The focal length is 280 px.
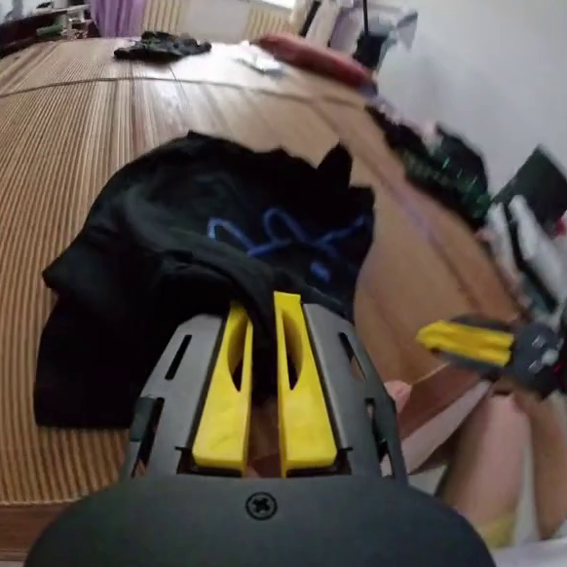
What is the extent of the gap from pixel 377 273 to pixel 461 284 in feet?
1.090

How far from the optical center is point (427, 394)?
0.496m

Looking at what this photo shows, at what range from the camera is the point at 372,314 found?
552 millimetres

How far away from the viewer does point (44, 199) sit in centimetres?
41.2

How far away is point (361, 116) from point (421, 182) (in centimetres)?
55.2

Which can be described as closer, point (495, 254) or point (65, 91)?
point (65, 91)

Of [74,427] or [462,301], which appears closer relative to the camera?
[74,427]

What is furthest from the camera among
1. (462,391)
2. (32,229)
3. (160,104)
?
(160,104)

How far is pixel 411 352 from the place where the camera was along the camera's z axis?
535 millimetres

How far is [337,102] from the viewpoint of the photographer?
4.219 feet

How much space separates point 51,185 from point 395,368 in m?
0.807

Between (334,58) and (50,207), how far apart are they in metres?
2.080

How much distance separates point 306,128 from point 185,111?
446 millimetres

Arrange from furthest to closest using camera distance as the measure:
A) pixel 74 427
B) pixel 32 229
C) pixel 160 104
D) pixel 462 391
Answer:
1. pixel 160 104
2. pixel 462 391
3. pixel 32 229
4. pixel 74 427

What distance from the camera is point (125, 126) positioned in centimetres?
62.4

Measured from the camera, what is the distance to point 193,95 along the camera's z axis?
0.846m

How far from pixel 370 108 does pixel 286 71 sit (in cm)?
56.1

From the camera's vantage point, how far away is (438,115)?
122.58 inches

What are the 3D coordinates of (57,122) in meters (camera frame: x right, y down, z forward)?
(-0.643, -0.487, 0.551)

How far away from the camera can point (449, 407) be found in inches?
19.93

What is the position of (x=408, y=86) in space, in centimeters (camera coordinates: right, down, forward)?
(194.1, -296.0, 333.2)

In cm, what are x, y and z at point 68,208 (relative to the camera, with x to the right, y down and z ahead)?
(-41.3, -15.2, 42.2)

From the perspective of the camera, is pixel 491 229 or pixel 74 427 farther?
pixel 491 229
